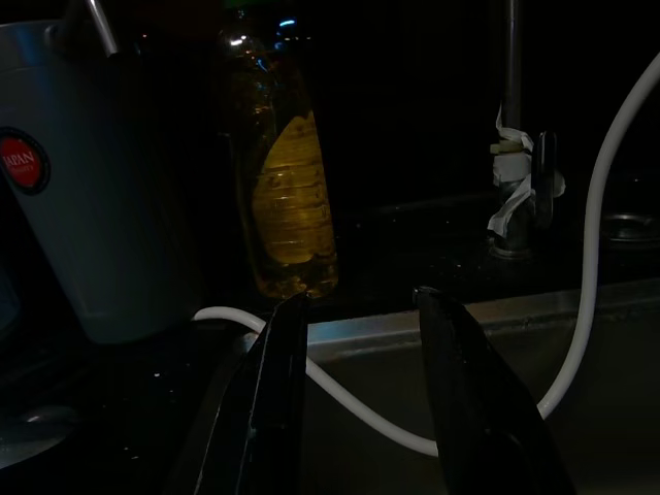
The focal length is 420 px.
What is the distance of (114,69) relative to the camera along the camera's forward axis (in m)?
0.291

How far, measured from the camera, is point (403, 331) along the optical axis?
13.39 inches

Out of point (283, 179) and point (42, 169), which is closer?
point (42, 169)

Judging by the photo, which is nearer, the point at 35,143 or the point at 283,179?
the point at 35,143

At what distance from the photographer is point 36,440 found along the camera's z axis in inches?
8.58

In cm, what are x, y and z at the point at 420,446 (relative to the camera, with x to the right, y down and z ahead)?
(6.9, 15.6, 31.5)

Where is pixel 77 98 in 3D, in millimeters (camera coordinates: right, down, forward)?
(-169, -95, 279)

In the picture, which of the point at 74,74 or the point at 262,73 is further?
the point at 262,73

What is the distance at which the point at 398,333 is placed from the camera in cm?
34.0

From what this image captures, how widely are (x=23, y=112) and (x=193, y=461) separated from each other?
9.73 inches

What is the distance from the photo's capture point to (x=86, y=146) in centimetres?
28.8

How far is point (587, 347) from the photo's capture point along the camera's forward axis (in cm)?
32.9

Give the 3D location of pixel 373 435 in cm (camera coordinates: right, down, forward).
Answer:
(3.5, 15.7, 33.4)

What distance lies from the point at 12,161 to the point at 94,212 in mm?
59

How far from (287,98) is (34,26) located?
16.6 centimetres

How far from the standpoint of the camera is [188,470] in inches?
9.21

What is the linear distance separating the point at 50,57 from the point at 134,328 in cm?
20.0

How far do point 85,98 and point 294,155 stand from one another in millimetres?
154

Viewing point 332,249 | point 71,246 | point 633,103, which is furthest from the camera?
point 332,249

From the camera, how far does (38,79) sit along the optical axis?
268 mm

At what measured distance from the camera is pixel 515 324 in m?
0.337

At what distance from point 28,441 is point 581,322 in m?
0.368

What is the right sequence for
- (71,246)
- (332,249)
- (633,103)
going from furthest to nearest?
(332,249), (71,246), (633,103)
